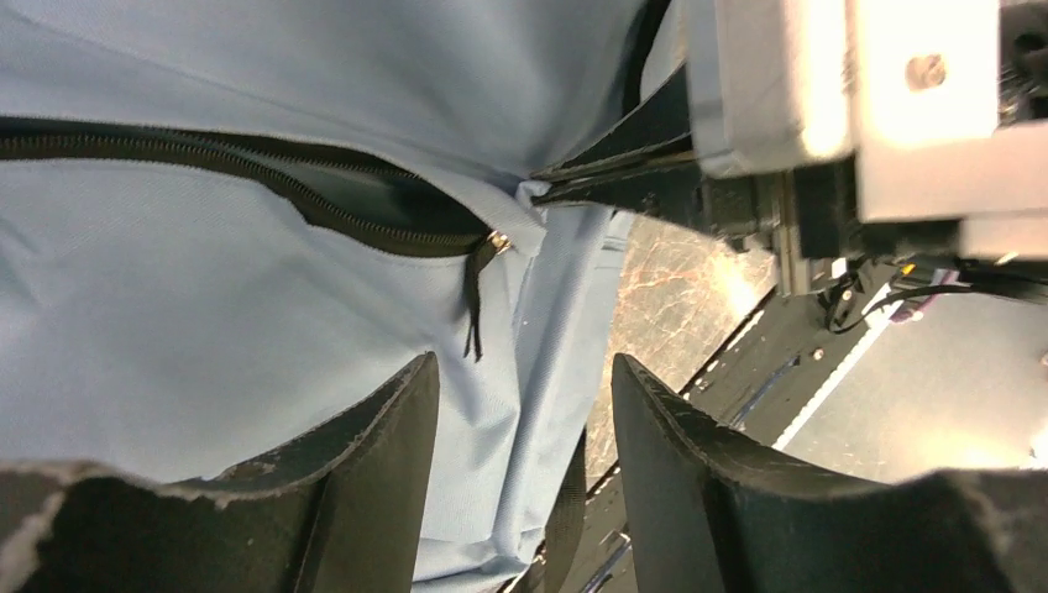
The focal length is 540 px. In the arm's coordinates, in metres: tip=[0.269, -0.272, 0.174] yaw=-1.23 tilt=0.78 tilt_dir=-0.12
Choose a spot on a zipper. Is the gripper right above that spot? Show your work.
Zipper: pixel (205, 153)
Spot straight below the gripper: (446, 305)
Offset right in the image ≈ -0.083 m
Offset up in the image ≈ 0.062 m
Image right, in the arm's axes = (cos(yaw), sin(yaw)) = (cos(-1.23), sin(-1.23)) = (0.334, -0.942)
Image up, in the arm's axes = (-sin(yaw), cos(yaw)) = (0.942, 0.334)
Move = offset right · image right + offset up · image up = -0.083 · (0.334, -0.942) + 0.062 · (0.942, 0.334) = (0.031, 0.099) m
Goal = tip + move = (0.269, -0.272) + (0.031, 0.099) = (0.300, -0.173) m
Distance to move = √(0.031² + 0.099²) = 0.104 m
Lined up (within 0.02 m)? 0.104 ≥ 0.02, so no
